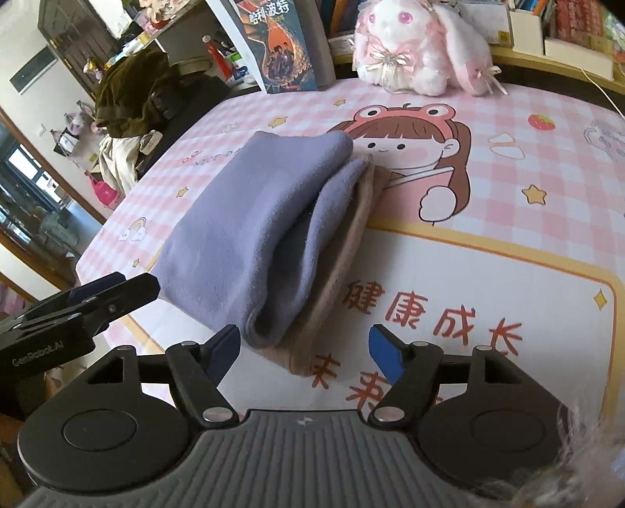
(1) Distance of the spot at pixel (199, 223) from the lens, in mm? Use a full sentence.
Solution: The spot at pixel (199, 223) has a depth from the camera of 266 millimetres.
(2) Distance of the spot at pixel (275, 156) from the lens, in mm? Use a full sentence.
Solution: The spot at pixel (275, 156) has a depth from the camera of 283 millimetres.
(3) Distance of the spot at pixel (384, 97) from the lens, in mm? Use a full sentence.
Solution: The spot at pixel (384, 97) has a depth from the camera of 375 millimetres.
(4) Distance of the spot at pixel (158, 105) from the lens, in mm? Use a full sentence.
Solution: The spot at pixel (158, 105) has a depth from the camera of 628 millimetres.
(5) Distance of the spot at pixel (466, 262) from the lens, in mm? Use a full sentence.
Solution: The spot at pixel (466, 262) has a depth from the camera of 193 millimetres.
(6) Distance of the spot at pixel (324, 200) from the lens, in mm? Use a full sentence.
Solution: The spot at pixel (324, 200) has a depth from the camera of 216 millimetres.
